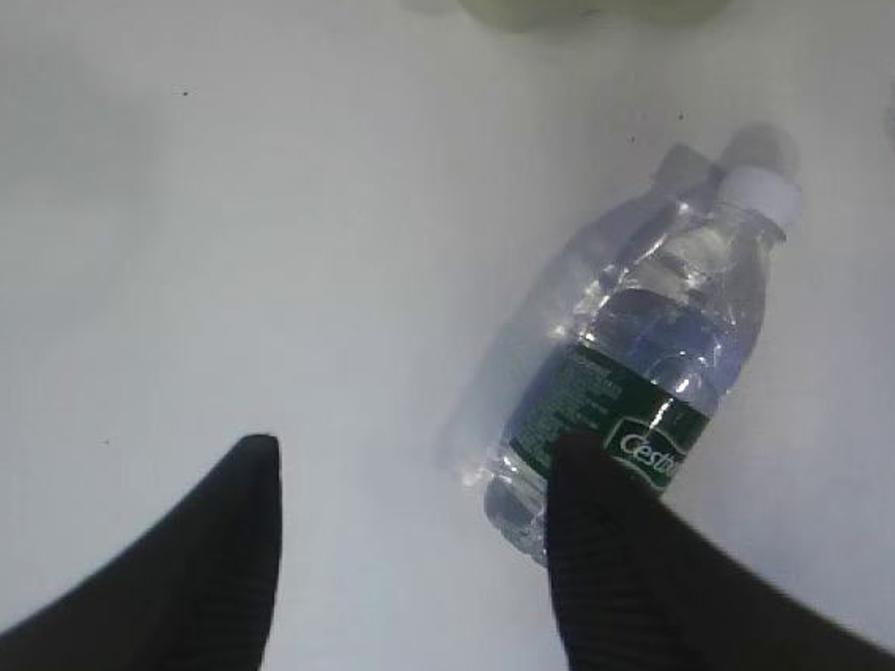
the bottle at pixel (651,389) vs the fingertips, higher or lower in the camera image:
higher
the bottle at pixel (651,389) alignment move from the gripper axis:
9.1 centimetres to the right, 6.9 centimetres down
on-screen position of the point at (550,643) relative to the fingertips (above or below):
below
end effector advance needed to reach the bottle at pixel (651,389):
15.8 centimetres
